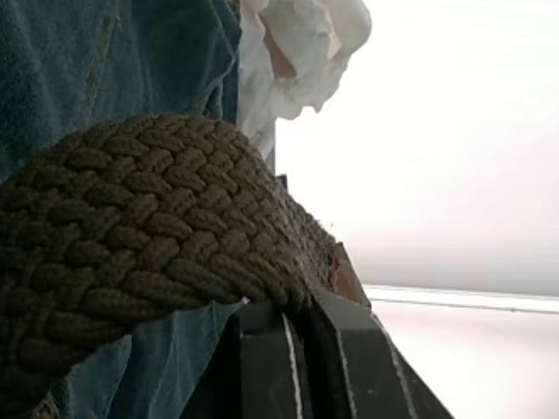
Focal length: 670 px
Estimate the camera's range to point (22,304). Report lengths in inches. 3.0 inches
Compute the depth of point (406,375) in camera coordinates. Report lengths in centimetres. 7.3 centimetres
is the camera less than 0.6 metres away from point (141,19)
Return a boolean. true
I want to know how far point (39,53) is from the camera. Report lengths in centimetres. 17.7 centimetres
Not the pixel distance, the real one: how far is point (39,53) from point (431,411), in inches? 5.9 inches
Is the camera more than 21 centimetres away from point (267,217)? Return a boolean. false
